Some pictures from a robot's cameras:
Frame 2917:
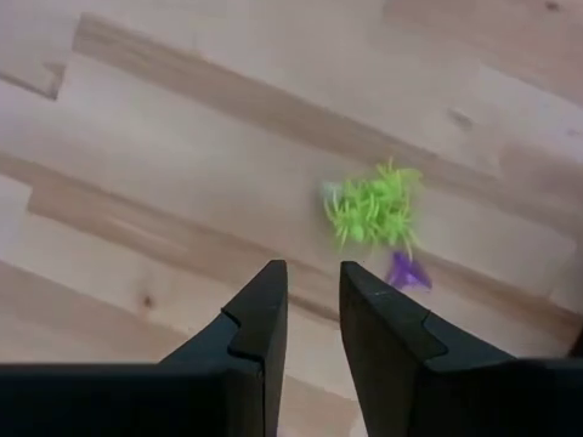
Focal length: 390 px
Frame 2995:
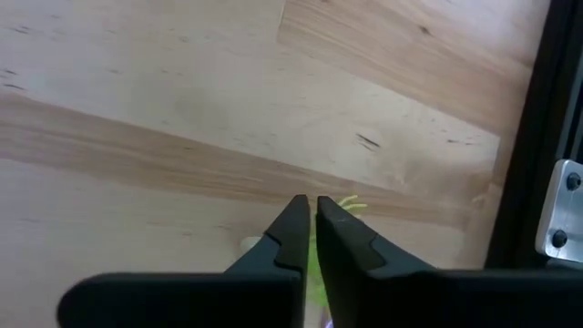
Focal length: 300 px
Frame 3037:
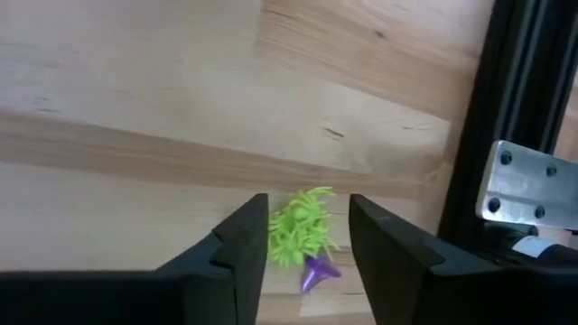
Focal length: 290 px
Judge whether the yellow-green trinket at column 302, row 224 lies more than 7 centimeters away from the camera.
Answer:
yep
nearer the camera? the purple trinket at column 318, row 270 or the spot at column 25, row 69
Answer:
spot at column 25, row 69
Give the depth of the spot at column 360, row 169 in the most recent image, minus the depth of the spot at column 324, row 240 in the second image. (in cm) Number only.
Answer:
7.7
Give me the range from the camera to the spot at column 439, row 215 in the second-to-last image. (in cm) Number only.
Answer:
15.0
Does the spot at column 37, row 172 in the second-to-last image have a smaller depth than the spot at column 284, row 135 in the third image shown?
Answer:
yep
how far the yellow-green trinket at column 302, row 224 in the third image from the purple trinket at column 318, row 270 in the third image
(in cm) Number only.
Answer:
3.1
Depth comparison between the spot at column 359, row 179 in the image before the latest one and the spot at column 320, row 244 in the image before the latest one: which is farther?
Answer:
spot at column 359, row 179 in the image before the latest one
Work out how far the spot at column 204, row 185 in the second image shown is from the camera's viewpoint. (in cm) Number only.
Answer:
10.8
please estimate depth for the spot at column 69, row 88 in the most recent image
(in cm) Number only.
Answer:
10.9
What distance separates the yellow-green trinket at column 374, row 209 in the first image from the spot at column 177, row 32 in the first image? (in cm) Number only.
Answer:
12.2
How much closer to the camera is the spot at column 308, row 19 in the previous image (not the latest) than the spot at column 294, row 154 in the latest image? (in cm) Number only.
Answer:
3.3
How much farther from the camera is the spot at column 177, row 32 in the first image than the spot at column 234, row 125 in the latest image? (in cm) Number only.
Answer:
4.2
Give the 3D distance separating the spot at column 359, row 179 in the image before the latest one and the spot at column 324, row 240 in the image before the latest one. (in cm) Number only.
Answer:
4.9
